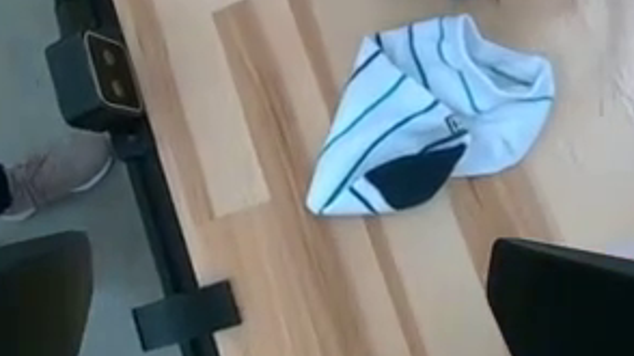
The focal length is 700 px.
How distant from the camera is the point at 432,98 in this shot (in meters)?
0.353

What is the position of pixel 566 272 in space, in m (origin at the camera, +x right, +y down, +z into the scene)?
(0.031, 0.012, 0.093)

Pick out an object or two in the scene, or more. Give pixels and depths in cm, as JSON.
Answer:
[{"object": "white striped cloth", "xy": [432, 124], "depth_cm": 35.1}]

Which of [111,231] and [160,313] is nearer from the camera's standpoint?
[160,313]

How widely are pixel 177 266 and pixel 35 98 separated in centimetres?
107.5

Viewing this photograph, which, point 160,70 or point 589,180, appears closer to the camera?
point 589,180

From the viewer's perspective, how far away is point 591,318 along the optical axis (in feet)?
0.289

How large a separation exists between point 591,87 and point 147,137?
23.2 centimetres

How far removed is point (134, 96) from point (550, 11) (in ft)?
0.719

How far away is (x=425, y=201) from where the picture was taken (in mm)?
355

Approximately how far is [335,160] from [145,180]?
11.2 cm

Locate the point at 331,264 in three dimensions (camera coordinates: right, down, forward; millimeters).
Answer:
(6, 45, 372)

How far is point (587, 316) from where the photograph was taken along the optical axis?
0.089 m

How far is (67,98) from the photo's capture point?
13.67 inches

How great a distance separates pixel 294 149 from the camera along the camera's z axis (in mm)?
379

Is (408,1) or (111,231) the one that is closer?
(408,1)

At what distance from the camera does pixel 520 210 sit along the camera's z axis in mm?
357

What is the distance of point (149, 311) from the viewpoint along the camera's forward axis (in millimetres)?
376
